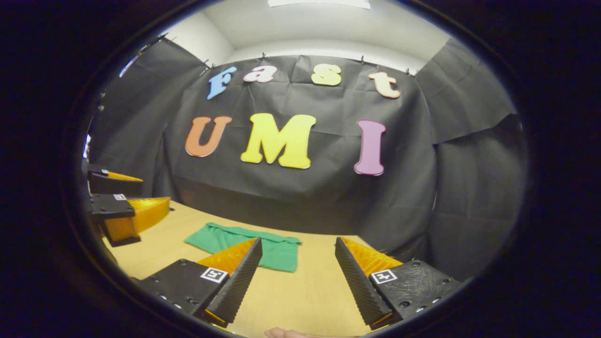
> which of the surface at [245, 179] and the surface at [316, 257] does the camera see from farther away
surface at [245, 179]
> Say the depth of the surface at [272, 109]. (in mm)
748
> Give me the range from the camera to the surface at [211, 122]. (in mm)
752
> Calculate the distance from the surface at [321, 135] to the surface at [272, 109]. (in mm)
325
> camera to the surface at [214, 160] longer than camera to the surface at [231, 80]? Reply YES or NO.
NO.
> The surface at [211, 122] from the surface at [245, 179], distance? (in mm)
487
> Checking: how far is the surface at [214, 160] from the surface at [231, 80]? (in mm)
708
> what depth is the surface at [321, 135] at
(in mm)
701
